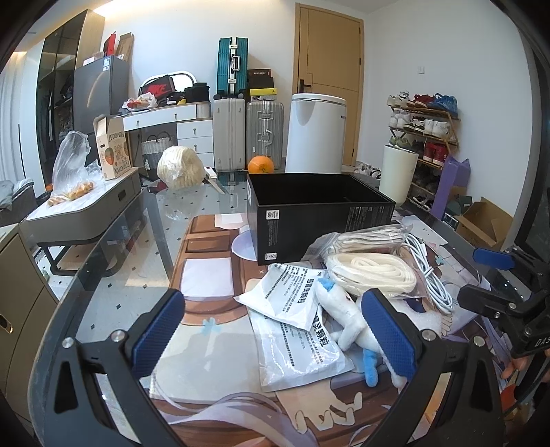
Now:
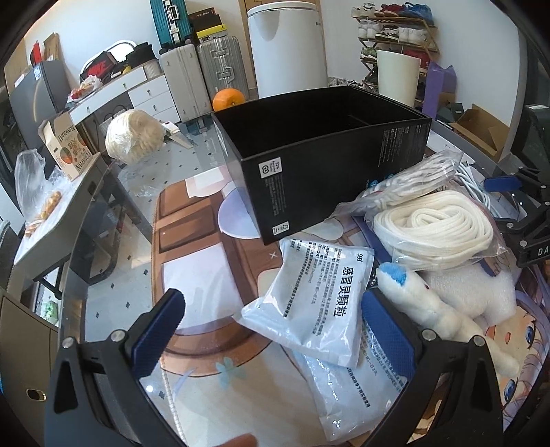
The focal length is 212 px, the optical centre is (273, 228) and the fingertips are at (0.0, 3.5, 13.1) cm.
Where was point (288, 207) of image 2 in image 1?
[278, 242]
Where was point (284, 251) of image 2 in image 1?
[269, 267]
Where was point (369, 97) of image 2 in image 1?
[359, 185]
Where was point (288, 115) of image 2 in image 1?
[298, 188]
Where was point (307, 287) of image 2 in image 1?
[282, 287]
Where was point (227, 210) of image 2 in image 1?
[239, 241]
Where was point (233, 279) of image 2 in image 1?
[232, 278]
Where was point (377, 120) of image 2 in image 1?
[356, 200]
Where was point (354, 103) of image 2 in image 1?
[349, 189]
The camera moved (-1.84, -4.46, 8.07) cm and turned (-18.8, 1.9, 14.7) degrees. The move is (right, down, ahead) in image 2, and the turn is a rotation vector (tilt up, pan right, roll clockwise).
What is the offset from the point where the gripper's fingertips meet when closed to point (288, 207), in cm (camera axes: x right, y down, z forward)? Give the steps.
In image 1: (278, 242)
Lens distortion: small
Without the rotation = (278, 242) rotated by (18.8, -1.9, -14.7) degrees = (265, 171)
Parallax in y = 171 - 207 = -36 px
Pixels from centre = 171 - 228 = -57 px
Depth = (focal length × move down - pixels from centre × move ahead) / parallax = (212 × (-4.46) - (-57) × 8.07) / (-36) = (-945.52 - (-459.99)) / (-36) = -485.53 / (-36) = 13.5 cm
Right of the camera = (x - centre x) × depth / focal length = (288 - 273) × 13.5 / 212 = 1.0 cm
Down from the camera = (y - centre y) × depth / focal length = (207 - 228) × 13.5 / 212 = -1.3 cm
Offset = (right, down, depth) - fingertips = (1.0, -1.3, 13.5) - (0.0, 3.5, 13.1) = (1.0, -4.8, 0.4) cm
Is that point where the fingertips would close? no
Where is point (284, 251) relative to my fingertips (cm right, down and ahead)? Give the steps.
In image 1: (269, 267)
Lens distortion: small
Without the rotation = (269, 267) rotated by (18.8, -1.9, -14.7) degrees = (263, 198)
Parallax in y = 198 - 251 = -53 px
Pixels from centre = 198 - 228 = -30 px
Depth = (focal length × move down - pixels from centre × move ahead) / parallax = (212 × (-4.46) - (-30) × 8.07) / (-53) = (-945.52 - (-242.1)) / (-53) = -703.42 / (-53) = 13.3 cm
Right of the camera = (x - centre x) × depth / focal length = (284 - 273) × 13.3 / 212 = 0.7 cm
Down from the camera = (y - centre y) × depth / focal length = (251 - 228) × 13.3 / 212 = 1.4 cm
Offset = (right, down, depth) - fingertips = (0.7, 1.4, 13.3) - (0.0, 3.5, 13.1) = (0.7, -2.1, 0.2) cm
Is that point where the fingertips would close? no
